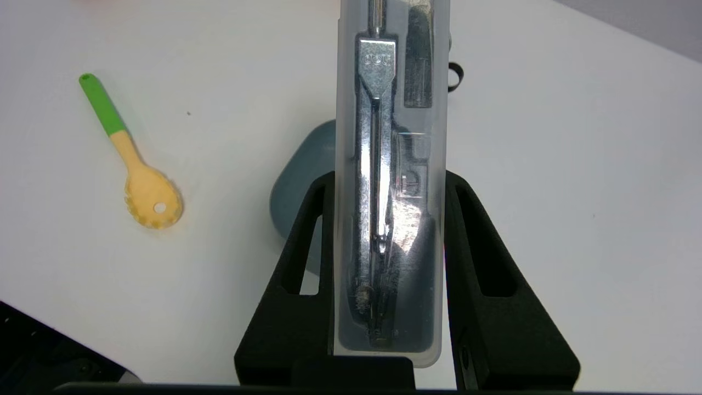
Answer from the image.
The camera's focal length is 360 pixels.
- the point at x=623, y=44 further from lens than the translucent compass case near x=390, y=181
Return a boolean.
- True
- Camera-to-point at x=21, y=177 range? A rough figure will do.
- 11 inches.
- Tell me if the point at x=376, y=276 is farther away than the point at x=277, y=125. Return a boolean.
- False
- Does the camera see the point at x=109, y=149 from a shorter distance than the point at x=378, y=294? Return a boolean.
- False
